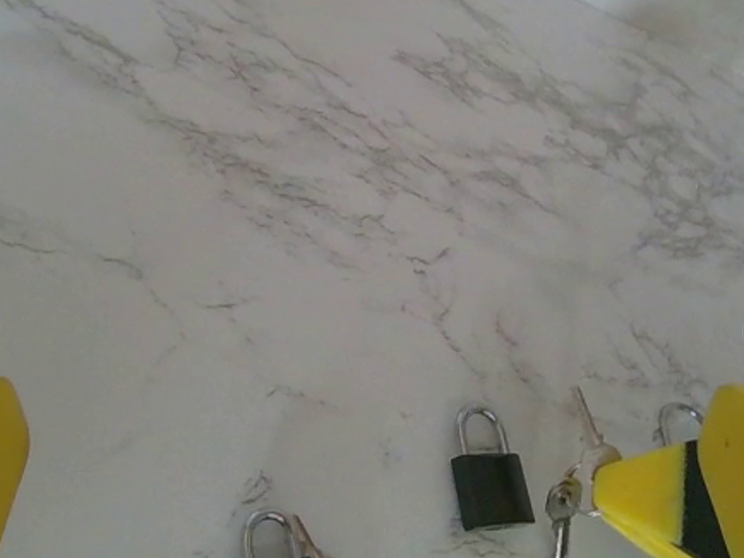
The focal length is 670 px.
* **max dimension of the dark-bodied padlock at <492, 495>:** 5.4 cm
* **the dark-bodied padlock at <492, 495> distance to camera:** 26.8 cm
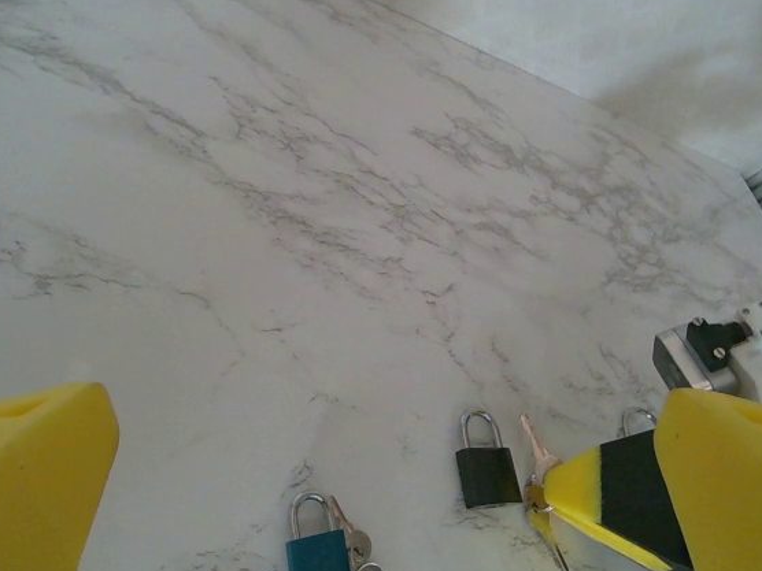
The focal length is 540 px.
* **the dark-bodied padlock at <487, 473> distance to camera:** 27.1 cm
